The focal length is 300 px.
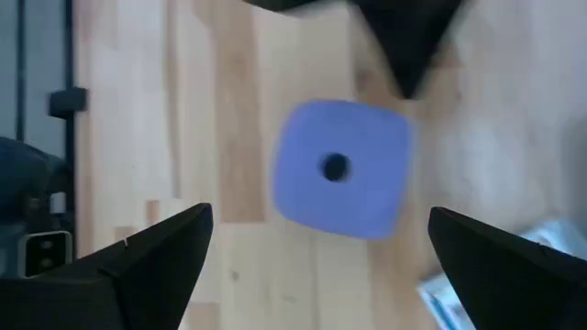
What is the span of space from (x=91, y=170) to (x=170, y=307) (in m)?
0.324

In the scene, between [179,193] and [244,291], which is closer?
[244,291]

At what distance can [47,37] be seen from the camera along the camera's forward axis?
1.211 feet

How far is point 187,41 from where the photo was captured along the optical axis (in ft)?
1.004

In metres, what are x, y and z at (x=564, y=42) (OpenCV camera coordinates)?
(0.192, -0.088, 0.209)

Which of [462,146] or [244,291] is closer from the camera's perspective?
[462,146]

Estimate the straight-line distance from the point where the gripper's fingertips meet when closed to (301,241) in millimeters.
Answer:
156

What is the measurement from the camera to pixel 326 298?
249 mm

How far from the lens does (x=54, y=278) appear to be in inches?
2.19

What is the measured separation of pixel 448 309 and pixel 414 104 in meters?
0.152

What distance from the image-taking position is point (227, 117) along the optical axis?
0.287 m

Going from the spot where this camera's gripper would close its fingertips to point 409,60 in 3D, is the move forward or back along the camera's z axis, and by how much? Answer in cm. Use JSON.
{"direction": "forward", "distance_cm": 5.2}

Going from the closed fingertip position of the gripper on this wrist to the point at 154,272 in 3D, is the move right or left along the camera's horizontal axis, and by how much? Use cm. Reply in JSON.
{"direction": "left", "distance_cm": 4.4}

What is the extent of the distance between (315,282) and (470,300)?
181 millimetres

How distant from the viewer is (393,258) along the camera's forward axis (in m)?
0.235

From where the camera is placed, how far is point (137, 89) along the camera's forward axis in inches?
12.68

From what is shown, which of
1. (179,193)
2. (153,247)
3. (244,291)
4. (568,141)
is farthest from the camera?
(179,193)

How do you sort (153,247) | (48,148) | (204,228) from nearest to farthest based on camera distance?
(153,247) < (204,228) < (48,148)

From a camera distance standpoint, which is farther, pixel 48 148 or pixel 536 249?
pixel 48 148

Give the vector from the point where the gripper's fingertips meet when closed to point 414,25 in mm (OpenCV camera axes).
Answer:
(49, -88, 36)

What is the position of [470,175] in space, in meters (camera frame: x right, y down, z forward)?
(0.133, 0.007, 0.222)

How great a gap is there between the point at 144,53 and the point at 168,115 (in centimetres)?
7.8

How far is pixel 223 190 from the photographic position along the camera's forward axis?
0.931 ft

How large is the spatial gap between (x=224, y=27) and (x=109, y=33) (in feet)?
0.495

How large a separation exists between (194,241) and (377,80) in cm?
20.7

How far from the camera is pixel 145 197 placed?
0.311m

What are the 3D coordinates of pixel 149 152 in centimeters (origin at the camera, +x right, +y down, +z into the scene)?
(-15.1, -1.5, 31.2)
